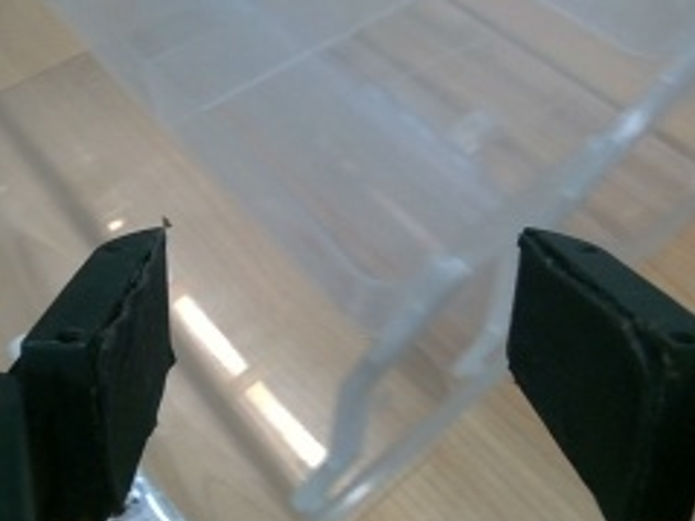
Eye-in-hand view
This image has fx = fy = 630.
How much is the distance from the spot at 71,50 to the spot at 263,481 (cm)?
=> 29.3 cm.
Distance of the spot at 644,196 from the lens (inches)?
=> 13.2 in.
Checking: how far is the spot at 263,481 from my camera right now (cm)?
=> 24.6 cm.
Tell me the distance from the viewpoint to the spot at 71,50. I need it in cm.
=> 38.0 cm.
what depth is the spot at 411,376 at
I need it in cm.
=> 27.4 cm.
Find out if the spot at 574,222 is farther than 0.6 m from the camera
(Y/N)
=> N.
